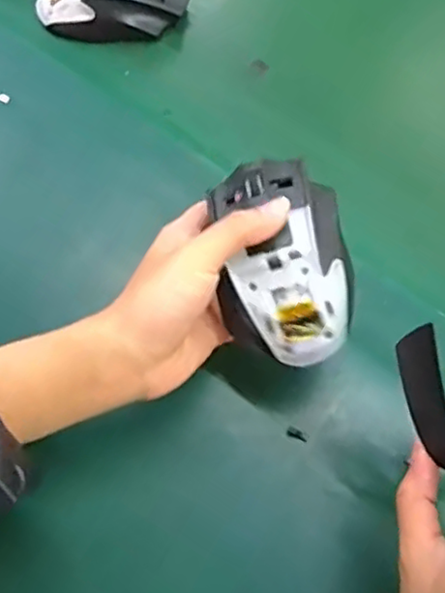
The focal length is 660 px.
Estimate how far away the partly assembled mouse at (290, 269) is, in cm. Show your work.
Edge pixels: (271, 159), (294, 367)
Actual span ≈ 11.6 cm
Apparent span = √((294 - 271)² + (367 - 159)²) = 209 px
Depth = focal length × actual span / apparent span = 660 × 11.6 / 209 = 36.6 cm
